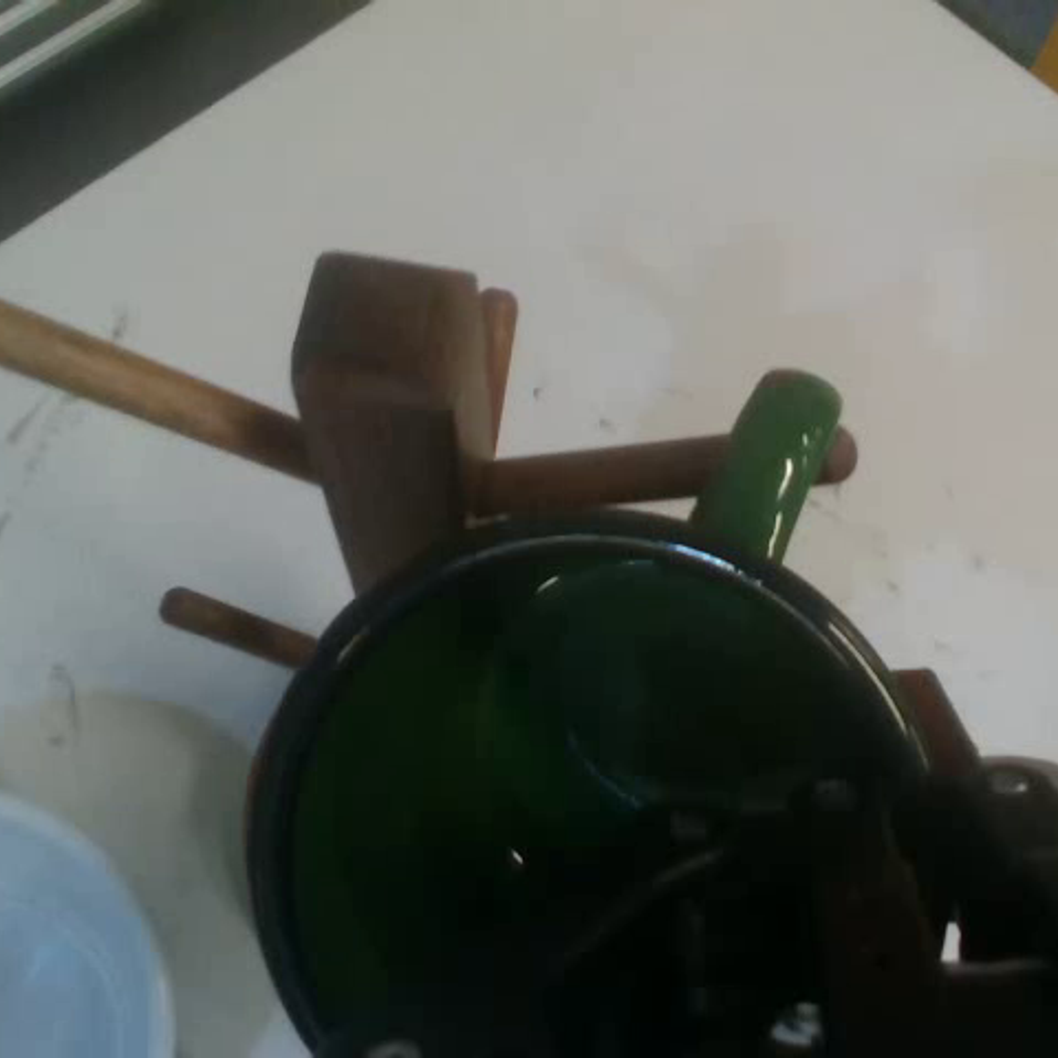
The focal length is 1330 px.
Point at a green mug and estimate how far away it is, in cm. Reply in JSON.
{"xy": [558, 677], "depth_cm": 21.3}
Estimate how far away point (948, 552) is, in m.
0.499
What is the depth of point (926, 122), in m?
0.575
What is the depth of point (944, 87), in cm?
58.3
